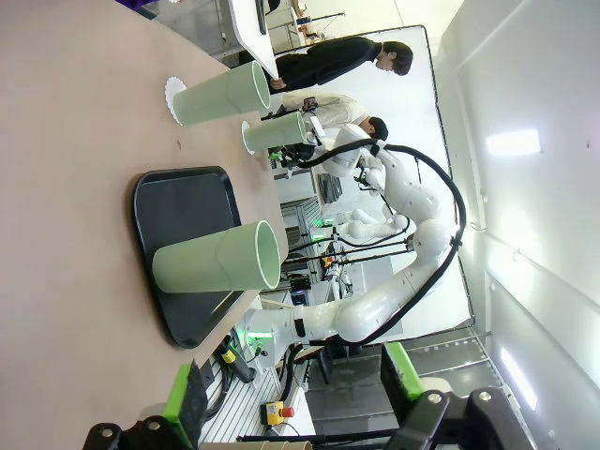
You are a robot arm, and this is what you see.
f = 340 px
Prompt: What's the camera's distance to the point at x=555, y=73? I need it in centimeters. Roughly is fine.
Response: 184

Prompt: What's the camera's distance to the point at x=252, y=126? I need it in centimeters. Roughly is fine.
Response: 102

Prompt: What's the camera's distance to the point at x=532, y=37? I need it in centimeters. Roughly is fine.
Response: 197

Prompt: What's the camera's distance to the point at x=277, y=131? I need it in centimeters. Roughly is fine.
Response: 88

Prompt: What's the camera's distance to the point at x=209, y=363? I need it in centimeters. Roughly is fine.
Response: 77

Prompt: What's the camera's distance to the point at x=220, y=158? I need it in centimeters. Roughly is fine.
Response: 74

